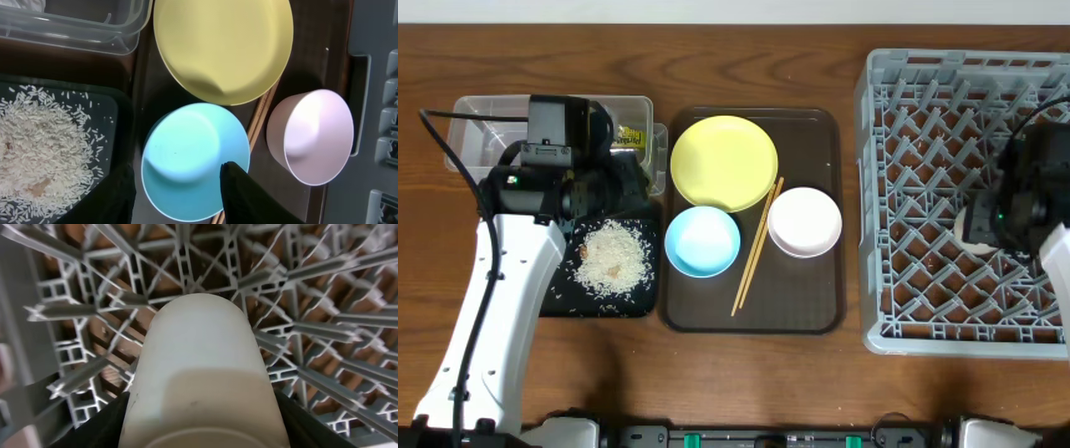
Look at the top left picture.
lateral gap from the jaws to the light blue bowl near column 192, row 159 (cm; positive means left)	-2.0
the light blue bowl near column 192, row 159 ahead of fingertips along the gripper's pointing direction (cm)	15.4
